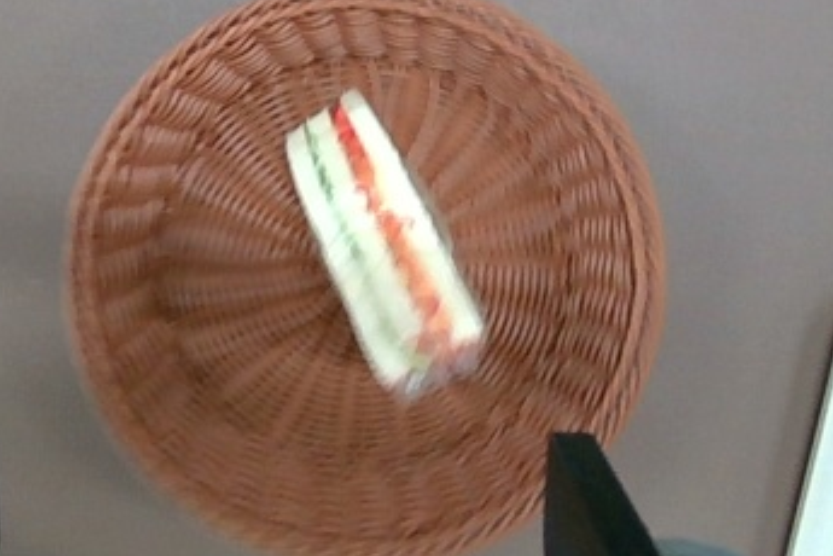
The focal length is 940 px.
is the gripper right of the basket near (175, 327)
yes
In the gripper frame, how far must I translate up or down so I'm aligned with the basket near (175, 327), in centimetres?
down by 10.0 centimetres
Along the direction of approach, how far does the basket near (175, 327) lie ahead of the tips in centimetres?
about 32.5 centimetres
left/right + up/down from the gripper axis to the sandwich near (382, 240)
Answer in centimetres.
right by 2.9 centimetres and down by 2.9 centimetres
